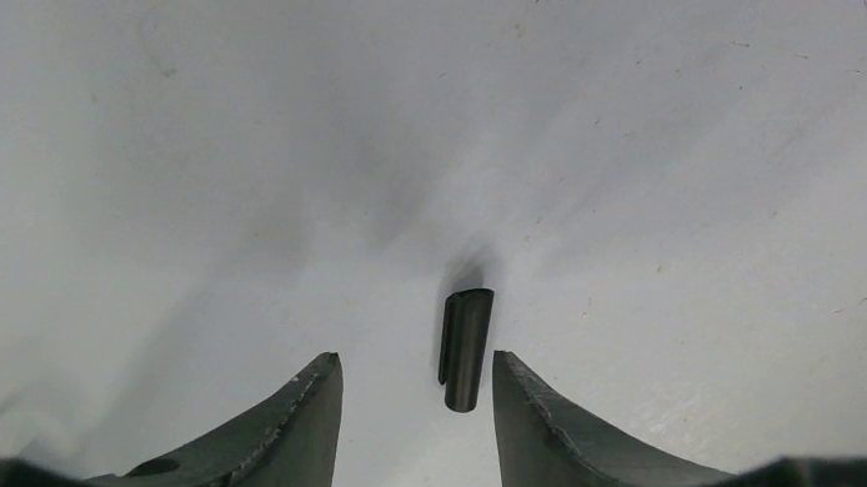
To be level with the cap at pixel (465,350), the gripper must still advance 1.9 cm.
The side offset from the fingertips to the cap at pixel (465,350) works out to 1.6 cm to the right.
